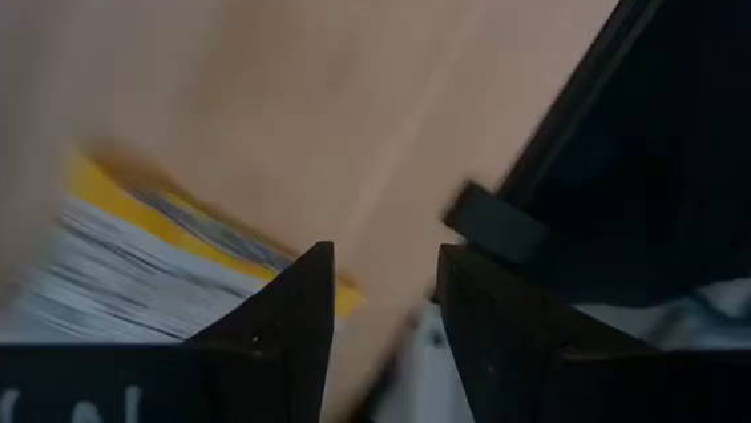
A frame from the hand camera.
Straight-line range from the fingertips to the silvery-white packet located at x=162, y=270: 13.3 centimetres.
